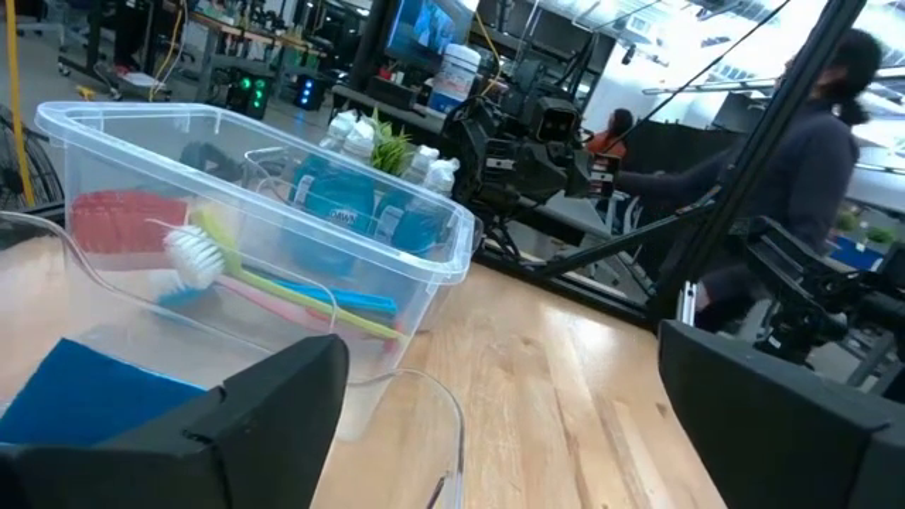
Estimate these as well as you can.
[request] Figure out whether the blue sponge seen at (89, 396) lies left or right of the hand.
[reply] left
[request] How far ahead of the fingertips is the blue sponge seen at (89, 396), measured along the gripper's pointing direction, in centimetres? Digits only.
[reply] 8.1
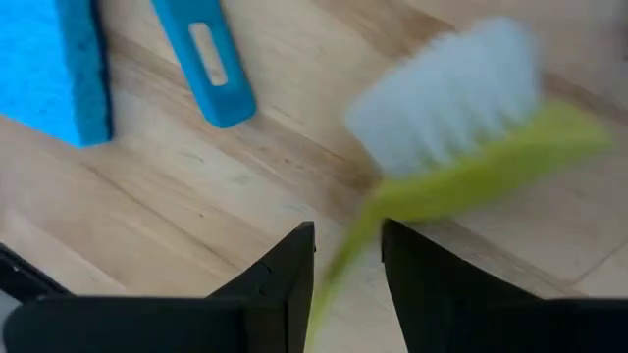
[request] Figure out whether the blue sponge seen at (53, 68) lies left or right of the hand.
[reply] left
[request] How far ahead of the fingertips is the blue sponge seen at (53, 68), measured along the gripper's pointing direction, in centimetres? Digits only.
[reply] 2.3
